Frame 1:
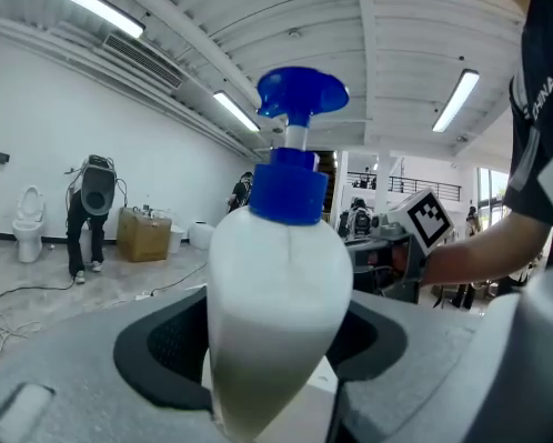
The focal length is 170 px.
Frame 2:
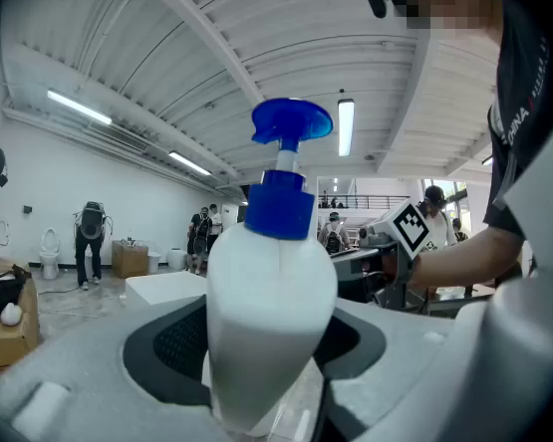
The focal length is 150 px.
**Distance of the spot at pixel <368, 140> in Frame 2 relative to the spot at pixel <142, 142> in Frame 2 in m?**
4.58

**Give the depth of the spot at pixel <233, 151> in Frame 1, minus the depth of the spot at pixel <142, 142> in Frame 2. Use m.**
2.18

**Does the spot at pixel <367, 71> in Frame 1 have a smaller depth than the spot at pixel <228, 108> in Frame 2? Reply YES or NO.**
YES.

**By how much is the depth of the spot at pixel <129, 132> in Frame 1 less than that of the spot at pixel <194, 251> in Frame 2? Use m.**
1.22

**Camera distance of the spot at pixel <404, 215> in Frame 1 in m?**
0.18

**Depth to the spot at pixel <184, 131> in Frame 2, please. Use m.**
2.38

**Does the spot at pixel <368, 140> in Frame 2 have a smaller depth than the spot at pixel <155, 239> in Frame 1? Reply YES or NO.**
NO.

